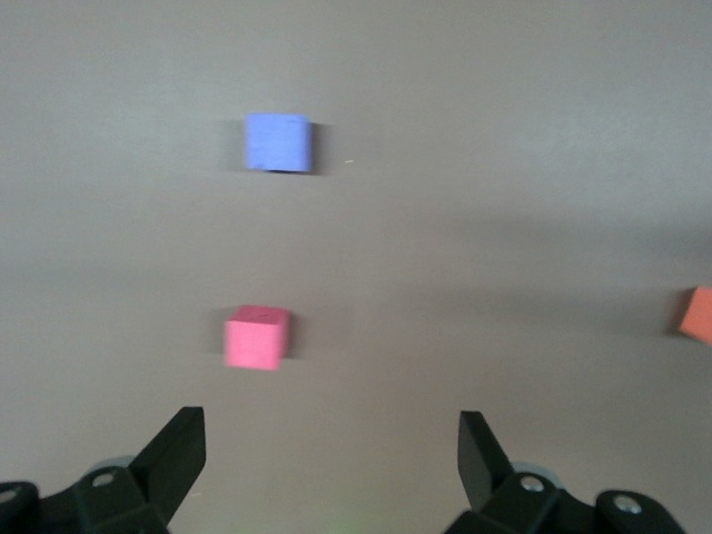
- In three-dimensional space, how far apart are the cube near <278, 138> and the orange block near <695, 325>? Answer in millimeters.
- 574 mm
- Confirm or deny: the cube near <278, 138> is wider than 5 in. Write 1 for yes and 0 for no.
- 0
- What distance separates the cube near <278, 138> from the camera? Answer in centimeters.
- 46.7 cm
